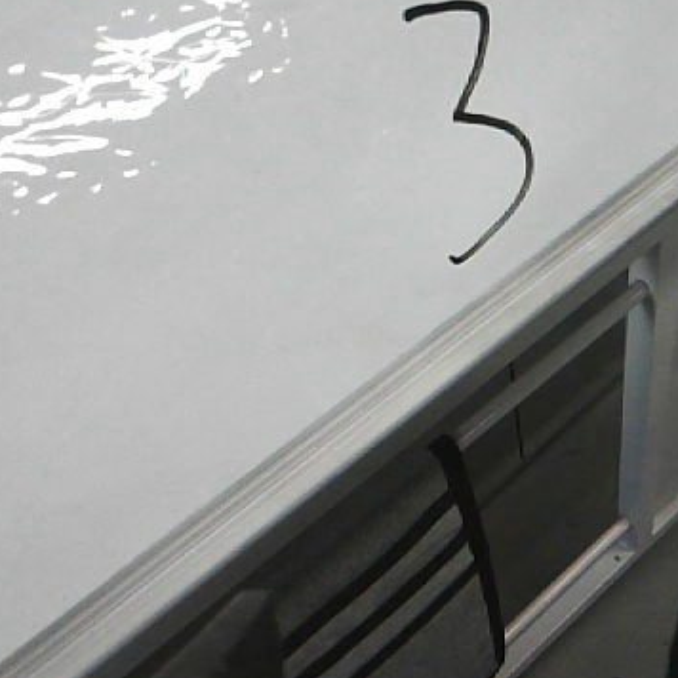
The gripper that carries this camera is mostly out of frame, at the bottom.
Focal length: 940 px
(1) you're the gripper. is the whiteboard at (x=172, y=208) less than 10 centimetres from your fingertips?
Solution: No
